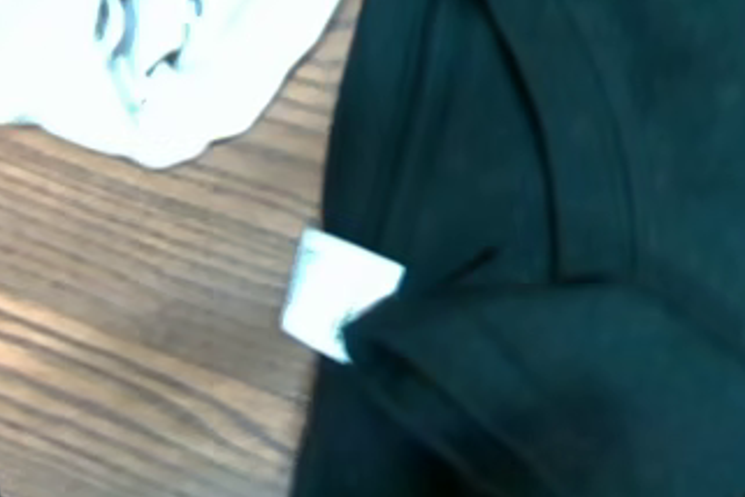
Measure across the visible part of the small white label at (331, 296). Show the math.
True size ~ 2.7 cm
Edges: (308, 343), (357, 246)
Size in the image = sqrt((357 - 308)**2 + (343 - 246)**2) = 109 px
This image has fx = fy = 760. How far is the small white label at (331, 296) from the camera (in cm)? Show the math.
Distance from the camera = focal length * true size / size in the image = 760 * 2.7 / 109 = 18.8 cm
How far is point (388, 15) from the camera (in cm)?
20.1
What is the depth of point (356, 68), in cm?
20.2
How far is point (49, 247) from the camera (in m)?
0.207
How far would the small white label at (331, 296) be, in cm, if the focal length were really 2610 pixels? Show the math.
Distance from the camera = focal length * true size / size in the image = 2610 * 2.7 / 109 = 64.7 cm
